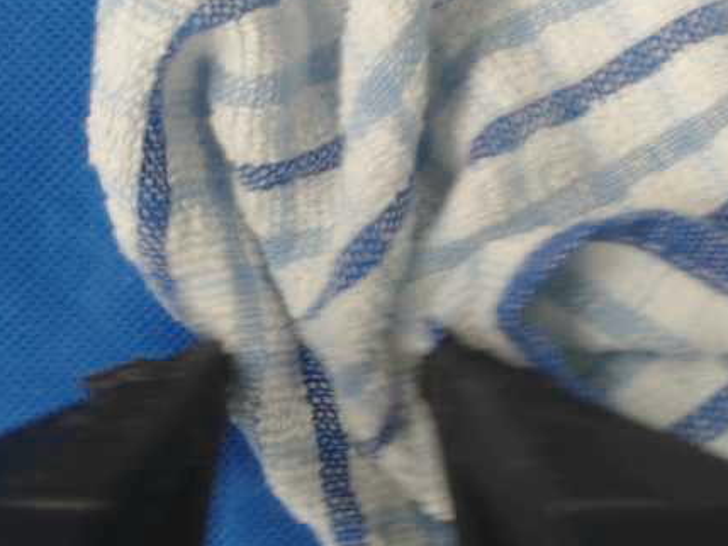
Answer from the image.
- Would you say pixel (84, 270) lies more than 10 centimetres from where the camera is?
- Yes
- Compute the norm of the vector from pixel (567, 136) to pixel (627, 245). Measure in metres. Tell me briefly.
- A string stretched from pixel (567, 136) to pixel (627, 245) would measure 0.017 metres.
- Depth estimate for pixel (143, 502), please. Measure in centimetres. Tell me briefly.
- Measured from the camera, pixel (143, 502) is 10.3 centimetres away.
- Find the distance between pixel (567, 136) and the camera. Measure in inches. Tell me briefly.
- From the lens, pixel (567, 136) is about 6.1 inches away.
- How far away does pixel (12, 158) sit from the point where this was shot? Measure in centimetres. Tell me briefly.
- Measured from the camera, pixel (12, 158) is 16.8 centimetres away.
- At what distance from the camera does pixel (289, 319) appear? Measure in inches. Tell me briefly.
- Measured from the camera, pixel (289, 319) is 5.9 inches away.
